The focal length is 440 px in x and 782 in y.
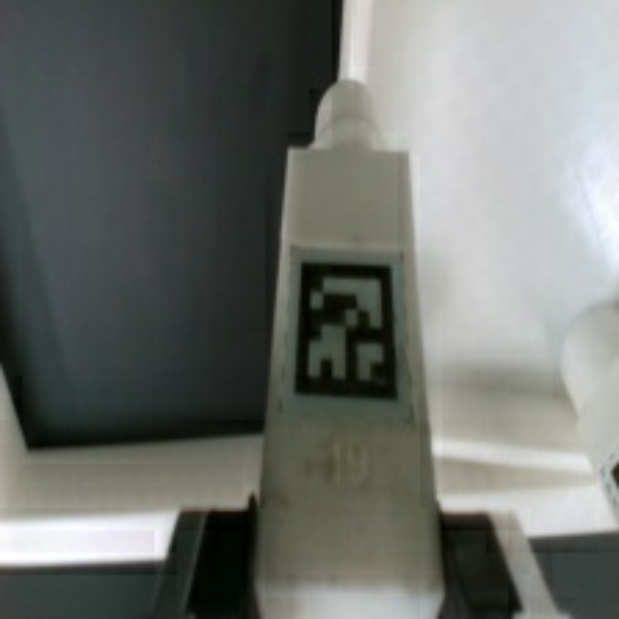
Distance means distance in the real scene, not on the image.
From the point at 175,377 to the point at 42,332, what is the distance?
0.07 meters

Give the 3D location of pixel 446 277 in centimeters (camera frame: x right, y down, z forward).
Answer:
(6.4, -0.7, 21.3)

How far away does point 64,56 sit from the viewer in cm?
18.0

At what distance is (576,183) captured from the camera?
198mm

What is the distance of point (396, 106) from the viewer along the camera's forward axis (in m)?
0.19

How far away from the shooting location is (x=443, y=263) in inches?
8.27

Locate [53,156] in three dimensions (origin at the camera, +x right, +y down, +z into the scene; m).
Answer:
(-0.115, -0.037, 0.193)

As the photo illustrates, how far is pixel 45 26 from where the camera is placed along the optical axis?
6.93 inches

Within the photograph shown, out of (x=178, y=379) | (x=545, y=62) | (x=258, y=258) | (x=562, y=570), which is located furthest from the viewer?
(x=562, y=570)

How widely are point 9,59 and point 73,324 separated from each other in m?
0.08

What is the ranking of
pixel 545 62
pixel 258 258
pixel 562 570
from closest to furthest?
pixel 545 62 → pixel 258 258 → pixel 562 570

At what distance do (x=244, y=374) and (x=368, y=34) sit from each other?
4.60 inches

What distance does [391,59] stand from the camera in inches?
7.09

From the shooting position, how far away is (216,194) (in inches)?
7.89

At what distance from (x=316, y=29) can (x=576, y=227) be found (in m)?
0.13

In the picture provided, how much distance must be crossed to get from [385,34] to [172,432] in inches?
6.46

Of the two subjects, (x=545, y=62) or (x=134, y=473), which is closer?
(x=545, y=62)

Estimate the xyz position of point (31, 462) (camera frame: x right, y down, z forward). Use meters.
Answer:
(-0.156, 0.049, 0.242)

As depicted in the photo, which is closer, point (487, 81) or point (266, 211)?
point (487, 81)

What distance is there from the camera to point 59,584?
286mm

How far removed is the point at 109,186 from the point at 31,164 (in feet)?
0.11

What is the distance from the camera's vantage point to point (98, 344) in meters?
0.23

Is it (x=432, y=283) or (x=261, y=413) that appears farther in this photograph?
(x=261, y=413)
